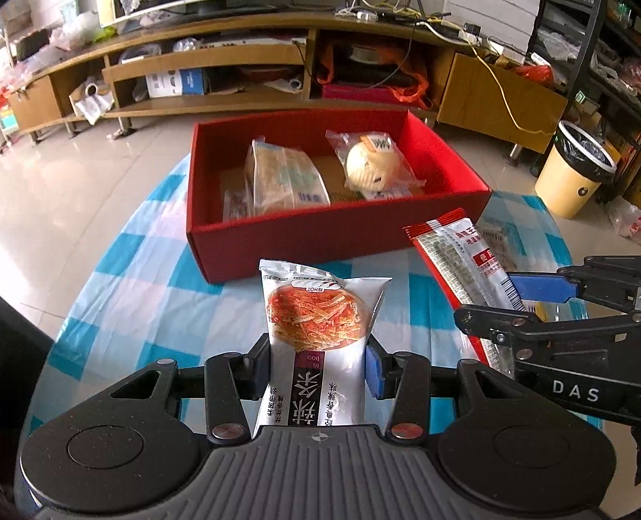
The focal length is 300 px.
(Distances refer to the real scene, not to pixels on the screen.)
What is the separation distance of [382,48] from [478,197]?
731mm

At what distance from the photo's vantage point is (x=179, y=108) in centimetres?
81.3

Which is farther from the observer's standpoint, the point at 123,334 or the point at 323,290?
the point at 123,334

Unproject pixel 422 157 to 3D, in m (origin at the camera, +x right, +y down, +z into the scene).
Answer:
(0.132, -0.134, 0.363)

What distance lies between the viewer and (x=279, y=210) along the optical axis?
0.25 meters

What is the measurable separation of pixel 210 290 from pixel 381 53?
859mm

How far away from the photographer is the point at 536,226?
0.35 metres

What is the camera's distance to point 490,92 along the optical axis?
691mm

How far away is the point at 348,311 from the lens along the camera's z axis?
0.14 meters

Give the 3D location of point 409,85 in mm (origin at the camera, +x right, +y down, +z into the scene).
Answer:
(274, -539, 795)

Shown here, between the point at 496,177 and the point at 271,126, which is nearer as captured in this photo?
the point at 271,126

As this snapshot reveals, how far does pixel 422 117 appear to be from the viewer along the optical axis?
857 millimetres

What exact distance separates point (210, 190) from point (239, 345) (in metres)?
0.17

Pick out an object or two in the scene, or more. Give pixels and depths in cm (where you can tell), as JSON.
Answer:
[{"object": "yellow bin", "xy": [576, 168]}, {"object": "white spicy-strip packet", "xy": [320, 318], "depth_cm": 13.7}, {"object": "blue-and-white tablecloth", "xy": [158, 298], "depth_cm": 24.3}, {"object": "beige wrapped pack", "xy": [286, 180], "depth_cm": 27.7}, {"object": "red box", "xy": [320, 237], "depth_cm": 24.8}]

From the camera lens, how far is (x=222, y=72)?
2.819 feet

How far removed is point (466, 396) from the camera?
0.234 feet

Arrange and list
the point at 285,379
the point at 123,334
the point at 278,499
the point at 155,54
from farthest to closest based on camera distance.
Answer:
the point at 155,54
the point at 123,334
the point at 285,379
the point at 278,499

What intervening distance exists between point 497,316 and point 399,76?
2.918 ft
